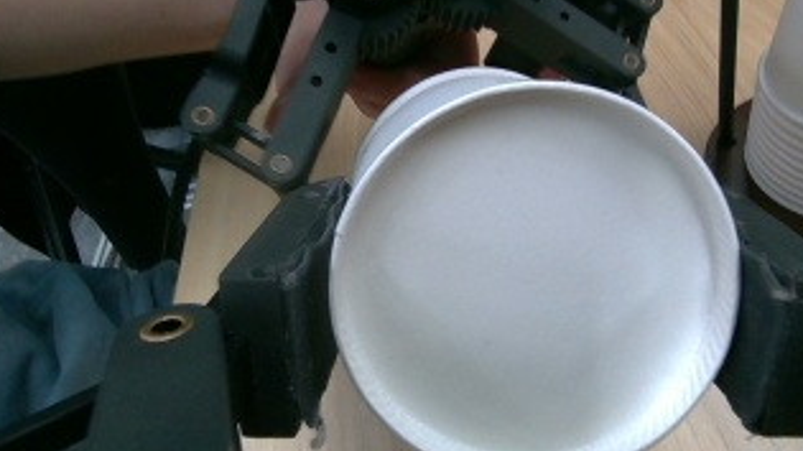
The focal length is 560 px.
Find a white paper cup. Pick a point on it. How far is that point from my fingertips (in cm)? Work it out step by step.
Where the fingertips would meet: pixel (506, 220), depth ~ 11.2 cm
White paper cup: pixel (536, 291), depth ~ 8.0 cm
Forward = object depth - fingertip depth = 8.0 - 11.2 = -3.2 cm
Right of the fingertips ~ 0.2 cm
Down from the fingertips ~ 0.8 cm
Total distance = sqrt(forward**2 + right**2 + down**2) = sqrt((-3.2)**2 + 0.2**2 + 0.8**2) = 3.3 cm
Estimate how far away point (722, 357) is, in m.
0.077
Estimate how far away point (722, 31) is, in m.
0.227
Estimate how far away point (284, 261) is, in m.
0.071
